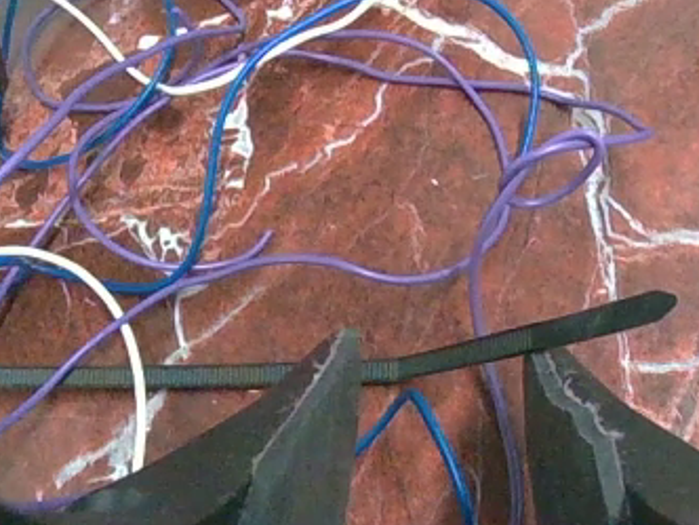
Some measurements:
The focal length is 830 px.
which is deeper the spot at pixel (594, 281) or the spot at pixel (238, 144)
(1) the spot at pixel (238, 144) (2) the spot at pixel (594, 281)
(1) the spot at pixel (238, 144)
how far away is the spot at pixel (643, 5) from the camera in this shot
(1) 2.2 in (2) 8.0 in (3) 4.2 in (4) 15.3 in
(2) 8.0 in
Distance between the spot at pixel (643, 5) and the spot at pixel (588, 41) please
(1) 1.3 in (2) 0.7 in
(2) 0.7 in
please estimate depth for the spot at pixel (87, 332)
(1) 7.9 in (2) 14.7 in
(1) 7.9 in
